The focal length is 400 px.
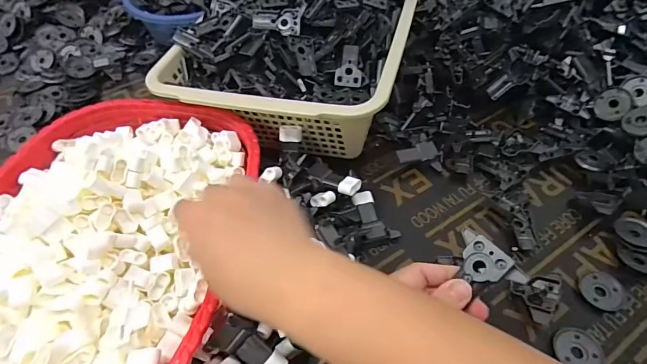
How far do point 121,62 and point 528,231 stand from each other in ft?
2.18

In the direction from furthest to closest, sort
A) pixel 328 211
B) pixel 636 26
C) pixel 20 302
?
pixel 636 26, pixel 328 211, pixel 20 302

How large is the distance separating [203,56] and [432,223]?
35.6 cm

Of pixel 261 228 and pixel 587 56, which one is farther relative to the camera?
pixel 587 56

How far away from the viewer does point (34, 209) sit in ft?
1.17

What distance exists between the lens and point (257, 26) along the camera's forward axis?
1.673 ft

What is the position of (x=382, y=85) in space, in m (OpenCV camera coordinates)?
(0.063, -0.104, 0.431)

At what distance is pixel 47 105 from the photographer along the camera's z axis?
604 mm

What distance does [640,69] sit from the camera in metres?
0.51

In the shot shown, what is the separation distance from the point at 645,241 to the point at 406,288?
1.171 ft

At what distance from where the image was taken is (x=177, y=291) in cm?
37.3

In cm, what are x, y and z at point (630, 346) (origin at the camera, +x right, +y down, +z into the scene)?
(29.2, 15.6, 38.2)

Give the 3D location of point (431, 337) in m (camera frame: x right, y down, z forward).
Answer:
(0.065, 0.093, 0.241)

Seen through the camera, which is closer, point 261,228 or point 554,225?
point 261,228

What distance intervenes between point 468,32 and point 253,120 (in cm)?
33.2

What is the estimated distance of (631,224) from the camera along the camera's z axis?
0.46 meters

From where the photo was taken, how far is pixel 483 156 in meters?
0.53

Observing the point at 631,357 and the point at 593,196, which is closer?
the point at 631,357

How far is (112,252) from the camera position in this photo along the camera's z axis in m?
0.37

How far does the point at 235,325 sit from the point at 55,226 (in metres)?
0.19

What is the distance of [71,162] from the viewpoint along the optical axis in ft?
1.47

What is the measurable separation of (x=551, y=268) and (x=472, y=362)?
0.26m

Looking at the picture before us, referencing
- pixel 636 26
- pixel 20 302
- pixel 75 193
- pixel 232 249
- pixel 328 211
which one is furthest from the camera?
pixel 636 26
